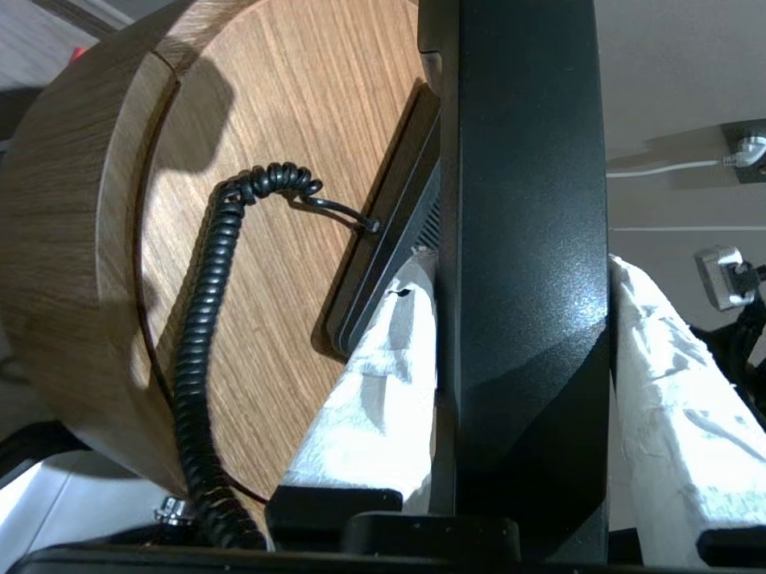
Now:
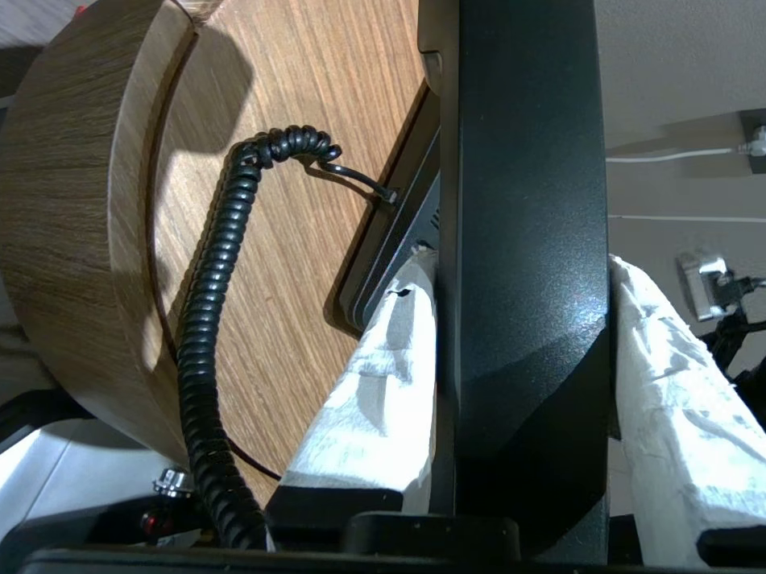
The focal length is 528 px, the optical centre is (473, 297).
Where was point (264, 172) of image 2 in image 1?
[248, 208]
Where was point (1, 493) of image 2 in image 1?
[3, 526]
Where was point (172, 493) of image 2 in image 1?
[173, 521]
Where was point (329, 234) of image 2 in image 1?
[315, 264]
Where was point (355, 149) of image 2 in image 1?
[338, 181]
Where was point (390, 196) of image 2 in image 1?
[373, 226]
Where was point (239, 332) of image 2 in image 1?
[228, 363]
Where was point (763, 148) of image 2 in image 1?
[746, 159]
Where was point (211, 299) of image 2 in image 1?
[201, 333]
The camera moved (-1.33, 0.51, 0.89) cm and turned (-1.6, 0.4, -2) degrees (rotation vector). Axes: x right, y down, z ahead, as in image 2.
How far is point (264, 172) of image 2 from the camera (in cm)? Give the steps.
Same point in image 1: (248, 208)
Lens distortion: small
Corrected for the turn = (248, 208) rotated by (1.6, -0.4, 2) degrees = (246, 185)
Shift in x = 246 - 264 = -18 px
Pixels from centre = 246 - 473 = -227 px
Depth = (focal length * move right - pixels from centre * move ahead) / shift = (528 * (-1.33) - (-227) * 0.89) / (-18) = (-702.24 - (-202.03)) / (-18) = -500.21 / (-18) = 27.8 cm
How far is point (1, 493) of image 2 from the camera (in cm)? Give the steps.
Same point in image 1: (3, 526)
Lens distortion: small
Corrected for the turn = (3, 526) rotated by (1.6, -0.4, 2) degrees = (-6, 494)
Shift in x = -6 - 1 = -7 px, too small to triangulate
Estimated depth ~ 48.9 cm
